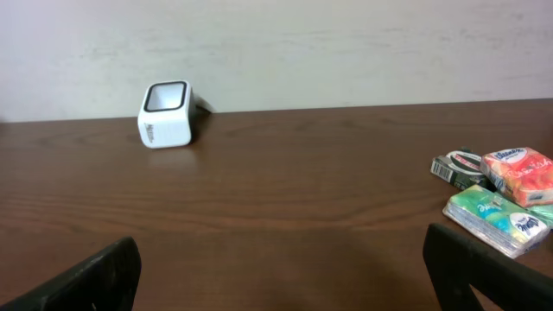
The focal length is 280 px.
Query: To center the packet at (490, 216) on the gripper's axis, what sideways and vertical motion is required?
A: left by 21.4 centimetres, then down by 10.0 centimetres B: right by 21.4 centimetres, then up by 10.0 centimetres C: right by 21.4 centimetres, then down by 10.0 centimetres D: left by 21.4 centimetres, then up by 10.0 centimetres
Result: C
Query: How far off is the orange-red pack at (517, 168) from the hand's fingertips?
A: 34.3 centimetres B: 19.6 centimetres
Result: A
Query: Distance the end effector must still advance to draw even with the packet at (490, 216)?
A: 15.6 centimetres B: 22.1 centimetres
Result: A
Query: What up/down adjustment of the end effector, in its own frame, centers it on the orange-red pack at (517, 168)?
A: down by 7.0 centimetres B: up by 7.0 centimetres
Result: A
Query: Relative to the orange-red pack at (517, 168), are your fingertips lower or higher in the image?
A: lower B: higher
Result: A
